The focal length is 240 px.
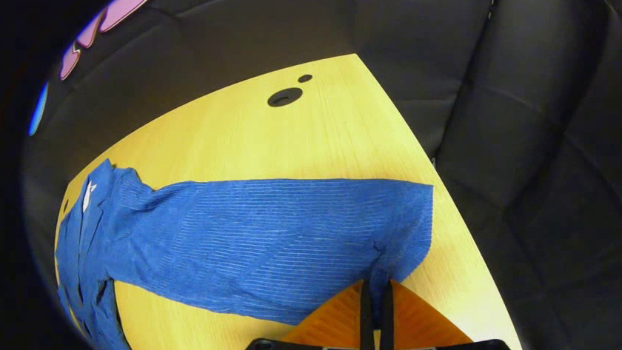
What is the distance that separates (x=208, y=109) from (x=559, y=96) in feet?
2.225

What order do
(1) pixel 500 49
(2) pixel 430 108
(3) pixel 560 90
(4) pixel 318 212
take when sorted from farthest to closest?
(2) pixel 430 108 > (1) pixel 500 49 > (3) pixel 560 90 > (4) pixel 318 212

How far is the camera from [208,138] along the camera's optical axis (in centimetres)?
33.4

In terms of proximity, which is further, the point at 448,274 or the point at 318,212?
the point at 318,212

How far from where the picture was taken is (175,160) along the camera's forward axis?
1.066ft

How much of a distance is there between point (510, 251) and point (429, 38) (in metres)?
0.639

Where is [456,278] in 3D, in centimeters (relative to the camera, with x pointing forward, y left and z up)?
(13.7, -10.5, -8.9)

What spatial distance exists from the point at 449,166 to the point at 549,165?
29.8 centimetres

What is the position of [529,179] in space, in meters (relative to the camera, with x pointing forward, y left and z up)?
(0.374, -0.496, -0.001)

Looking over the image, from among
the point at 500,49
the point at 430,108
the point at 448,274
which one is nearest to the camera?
the point at 448,274

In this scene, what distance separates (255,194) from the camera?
0.224 meters

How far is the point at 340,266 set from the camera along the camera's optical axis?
0.156 meters

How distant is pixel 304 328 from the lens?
84 millimetres

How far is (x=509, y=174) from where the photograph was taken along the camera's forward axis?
426 millimetres

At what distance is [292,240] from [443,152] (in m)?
0.582

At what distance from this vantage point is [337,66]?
1.322ft

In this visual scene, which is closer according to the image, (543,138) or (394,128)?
(394,128)

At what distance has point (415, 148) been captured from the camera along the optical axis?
0.229 metres

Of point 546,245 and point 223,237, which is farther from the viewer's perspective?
point 546,245

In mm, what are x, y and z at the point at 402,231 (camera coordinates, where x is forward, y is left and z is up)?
(158, -65, -47)

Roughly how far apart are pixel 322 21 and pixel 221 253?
44.6cm

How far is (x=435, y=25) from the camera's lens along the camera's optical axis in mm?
349

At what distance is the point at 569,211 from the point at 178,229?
662mm
